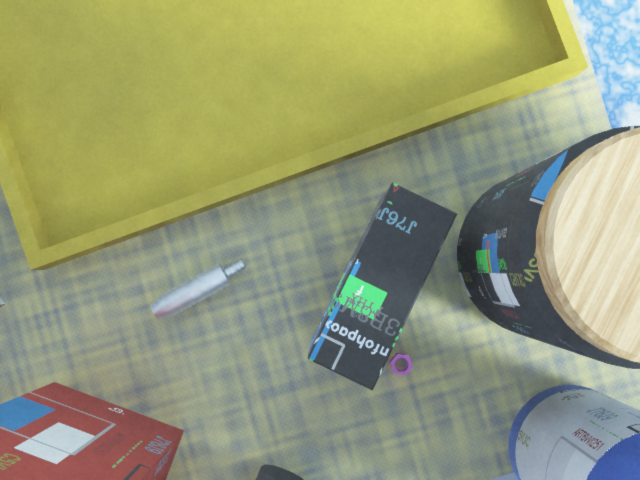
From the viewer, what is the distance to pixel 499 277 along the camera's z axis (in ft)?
0.98

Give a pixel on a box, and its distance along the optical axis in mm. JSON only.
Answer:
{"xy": [380, 285], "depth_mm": 317}

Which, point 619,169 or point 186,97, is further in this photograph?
point 186,97

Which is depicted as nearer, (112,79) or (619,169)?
(619,169)

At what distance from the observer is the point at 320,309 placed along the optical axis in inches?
15.47

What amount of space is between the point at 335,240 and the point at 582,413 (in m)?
0.14

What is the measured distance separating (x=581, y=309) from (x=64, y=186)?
0.26 m

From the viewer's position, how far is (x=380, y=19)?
395 mm

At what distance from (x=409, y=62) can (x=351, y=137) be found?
2.05 inches

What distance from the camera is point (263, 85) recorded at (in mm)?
394

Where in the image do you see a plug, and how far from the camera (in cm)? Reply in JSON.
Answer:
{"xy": [195, 289], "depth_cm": 38.2}

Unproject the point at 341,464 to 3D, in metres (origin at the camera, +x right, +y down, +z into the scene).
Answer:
(0.011, 0.110, 0.390)

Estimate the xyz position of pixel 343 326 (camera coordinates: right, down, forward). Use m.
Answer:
(0.009, 0.034, 0.317)

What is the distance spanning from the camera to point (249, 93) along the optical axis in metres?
0.39

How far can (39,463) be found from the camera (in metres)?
0.28

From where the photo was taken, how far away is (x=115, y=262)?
0.40m

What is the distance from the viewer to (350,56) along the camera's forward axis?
15.53 inches

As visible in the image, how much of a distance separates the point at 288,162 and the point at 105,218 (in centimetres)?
9.6
